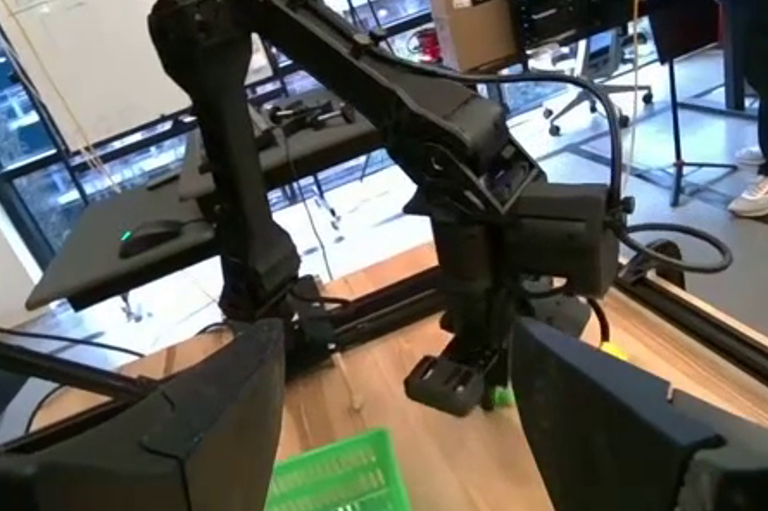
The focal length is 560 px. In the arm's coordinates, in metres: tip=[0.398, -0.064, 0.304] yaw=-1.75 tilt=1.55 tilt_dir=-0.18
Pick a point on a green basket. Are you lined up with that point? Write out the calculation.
Green basket: at (335, 487)
Where the gripper would land if it went straight down: below the image
Gap right in the image ≈ -0.114 m
Gap up in the image ≈ 0.260 m
Image right, in the arm's axes = (cos(yaw), sin(yaw)) = (cos(-1.75), sin(-1.75)) = (-0.178, -0.984)
Image up, in the arm's axes = (-sin(yaw), cos(yaw)) = (0.984, -0.178)
Move = gap right × image right + gap up × image up = -0.114 × (-0.178, -0.984) + 0.260 × (0.984, -0.178) = (0.276, 0.066) m
Goal = tip + move = (0.398, -0.064) + (0.276, 0.066) = (0.674, 0.002) m
Length of the move = √(0.276² + 0.066²) = 0.284 m
Lined up (within 0.02 m)? 0.284 ≥ 0.02, so no
